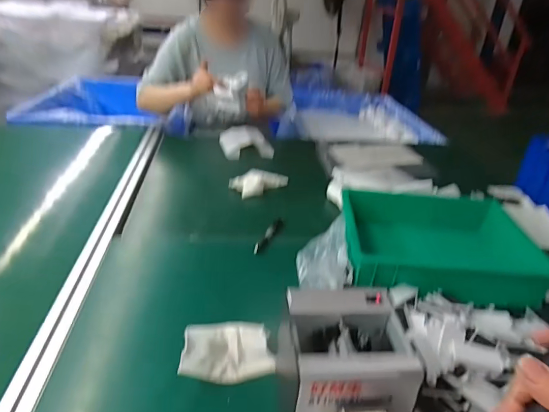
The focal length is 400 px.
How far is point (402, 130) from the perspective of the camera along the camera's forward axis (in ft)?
5.26

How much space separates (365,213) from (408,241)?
4.36 inches

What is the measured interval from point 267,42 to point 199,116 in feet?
1.11

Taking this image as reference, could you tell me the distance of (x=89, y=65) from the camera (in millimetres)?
2164

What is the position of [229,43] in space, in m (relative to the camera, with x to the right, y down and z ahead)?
(-0.146, -0.528, 1.296)

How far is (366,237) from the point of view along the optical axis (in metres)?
0.88

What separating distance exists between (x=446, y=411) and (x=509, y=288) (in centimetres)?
27.4

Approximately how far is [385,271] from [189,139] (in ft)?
3.23

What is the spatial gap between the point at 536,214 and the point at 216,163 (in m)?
0.94

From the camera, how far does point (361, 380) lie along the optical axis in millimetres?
385

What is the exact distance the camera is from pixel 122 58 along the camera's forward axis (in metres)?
2.51

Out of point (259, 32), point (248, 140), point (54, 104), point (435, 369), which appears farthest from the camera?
point (54, 104)

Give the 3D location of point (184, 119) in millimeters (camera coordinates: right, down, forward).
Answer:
(-327, -312, 1445)

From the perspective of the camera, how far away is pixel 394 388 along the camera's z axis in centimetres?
39.2

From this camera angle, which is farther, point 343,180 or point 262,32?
point 262,32

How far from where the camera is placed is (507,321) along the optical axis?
608 mm

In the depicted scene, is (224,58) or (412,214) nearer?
(412,214)

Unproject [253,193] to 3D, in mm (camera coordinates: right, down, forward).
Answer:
(-50, -30, 954)

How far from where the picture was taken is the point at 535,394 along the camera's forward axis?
262 millimetres

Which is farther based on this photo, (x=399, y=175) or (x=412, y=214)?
(x=399, y=175)

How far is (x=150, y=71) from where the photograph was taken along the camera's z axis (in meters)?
1.28

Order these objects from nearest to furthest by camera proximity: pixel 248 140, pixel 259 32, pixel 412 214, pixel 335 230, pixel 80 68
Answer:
1. pixel 335 230
2. pixel 412 214
3. pixel 248 140
4. pixel 259 32
5. pixel 80 68

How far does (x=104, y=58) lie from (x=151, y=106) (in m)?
1.22
